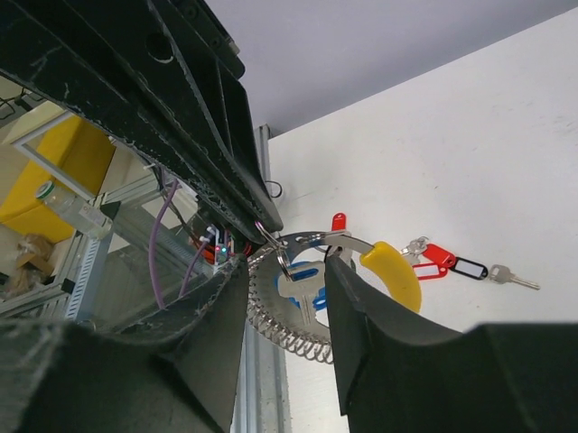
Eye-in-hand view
Point (498,229) is more remote from the camera than point (123,125) by 335 mm.
Along the camera's viewing axis, point (267,344) is 501 mm out.
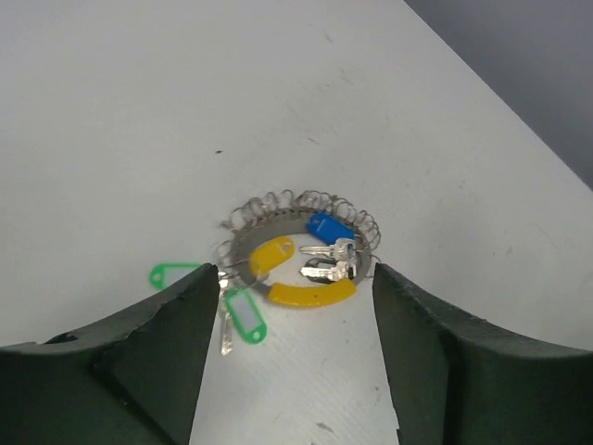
Point (422,178) is more remote from the camera than point (83,215) by 128 mm.
Along the camera's viewing axis, point (38,319) is 250 mm out.
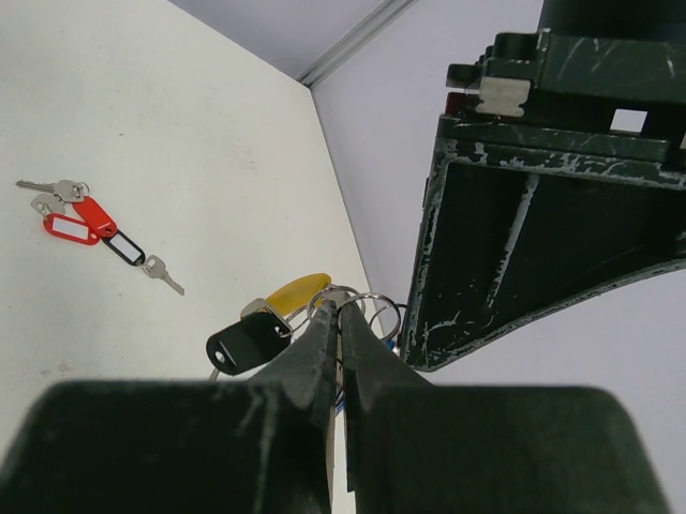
Along the camera's viewing axis, point (412,70) is 781 mm out.
